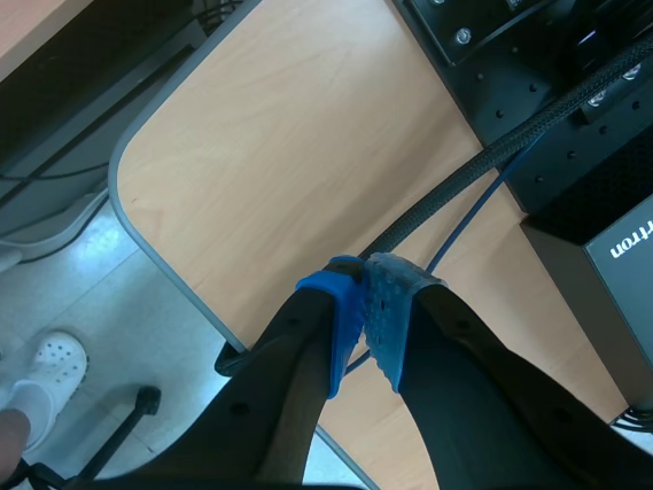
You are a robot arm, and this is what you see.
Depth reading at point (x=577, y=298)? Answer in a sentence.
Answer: In this image, the depth of point (x=577, y=298) is roughly 34.9 cm.
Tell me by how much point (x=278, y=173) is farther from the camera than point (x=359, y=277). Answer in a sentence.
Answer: The distance from the camera to point (x=278, y=173) exceeds that to point (x=359, y=277) by 19.9 cm.
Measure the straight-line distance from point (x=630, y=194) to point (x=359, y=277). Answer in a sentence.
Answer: Taking depth into account, point (x=630, y=194) and point (x=359, y=277) are 26.0 cm apart.
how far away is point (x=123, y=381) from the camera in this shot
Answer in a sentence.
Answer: Relative to the camera, point (x=123, y=381) sits at a depth of 108.9 cm.
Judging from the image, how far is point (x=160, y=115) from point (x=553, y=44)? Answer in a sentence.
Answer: Point (x=160, y=115) and point (x=553, y=44) are 27.6 cm apart.
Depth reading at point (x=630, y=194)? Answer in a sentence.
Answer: The camera's distance to point (x=630, y=194) comes out to 29.5 cm.
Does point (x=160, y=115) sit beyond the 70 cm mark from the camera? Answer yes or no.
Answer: No.
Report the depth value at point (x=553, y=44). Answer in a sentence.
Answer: Looking through the camera, point (x=553, y=44) is about 31.8 cm away.
